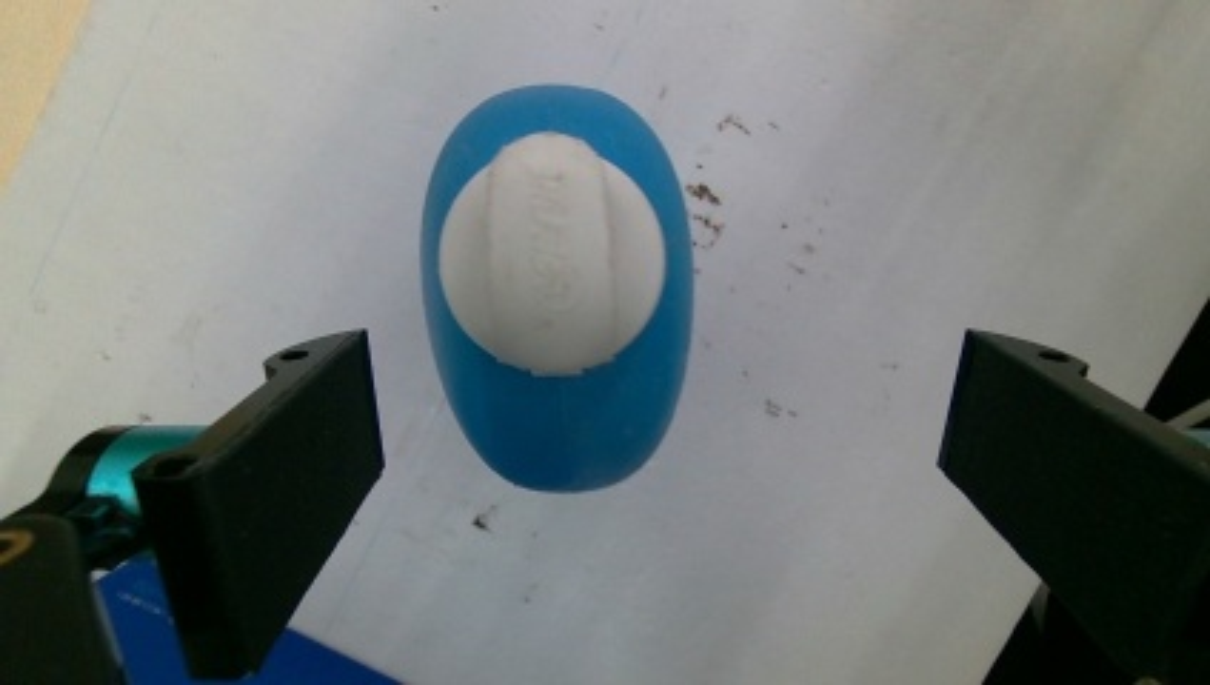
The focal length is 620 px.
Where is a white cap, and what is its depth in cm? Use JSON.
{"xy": [552, 238], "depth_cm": 7.9}
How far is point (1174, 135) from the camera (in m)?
0.29
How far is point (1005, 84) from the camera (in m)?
0.29
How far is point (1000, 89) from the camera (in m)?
0.29
